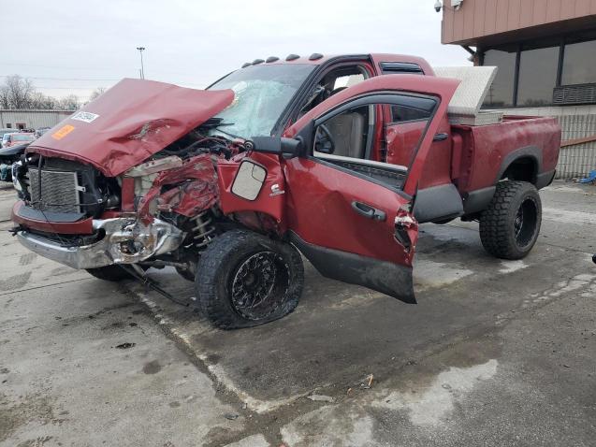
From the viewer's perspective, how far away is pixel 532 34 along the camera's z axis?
11.8 m

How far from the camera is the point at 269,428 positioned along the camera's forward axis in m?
2.51

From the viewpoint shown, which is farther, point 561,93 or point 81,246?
point 561,93

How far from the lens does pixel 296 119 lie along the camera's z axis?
151 inches

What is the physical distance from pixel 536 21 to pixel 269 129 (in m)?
10.0

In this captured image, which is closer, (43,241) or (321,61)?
(43,241)

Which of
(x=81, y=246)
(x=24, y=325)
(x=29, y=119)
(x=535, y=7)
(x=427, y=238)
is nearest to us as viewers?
(x=81, y=246)

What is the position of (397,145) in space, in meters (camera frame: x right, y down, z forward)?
(0.87, -0.68, 4.08)

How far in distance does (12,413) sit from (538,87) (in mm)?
13633

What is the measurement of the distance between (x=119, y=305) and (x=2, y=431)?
1810 millimetres

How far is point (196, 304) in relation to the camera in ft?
13.8

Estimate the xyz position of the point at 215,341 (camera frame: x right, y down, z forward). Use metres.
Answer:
(-0.62, 0.89, 3.51)

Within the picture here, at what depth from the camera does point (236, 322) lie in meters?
3.56

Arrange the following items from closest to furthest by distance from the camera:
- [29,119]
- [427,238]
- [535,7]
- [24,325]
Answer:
1. [24,325]
2. [427,238]
3. [535,7]
4. [29,119]

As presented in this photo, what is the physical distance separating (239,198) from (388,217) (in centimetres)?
108

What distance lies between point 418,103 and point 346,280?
1.35 meters

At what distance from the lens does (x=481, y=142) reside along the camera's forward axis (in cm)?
464

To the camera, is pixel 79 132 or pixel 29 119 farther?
pixel 29 119

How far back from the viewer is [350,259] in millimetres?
3363

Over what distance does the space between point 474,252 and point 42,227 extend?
183 inches

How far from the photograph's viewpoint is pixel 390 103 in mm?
3251

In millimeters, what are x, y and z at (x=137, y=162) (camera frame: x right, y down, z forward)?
(-1128, -430, 3282)

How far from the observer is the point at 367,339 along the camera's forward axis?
3.50m
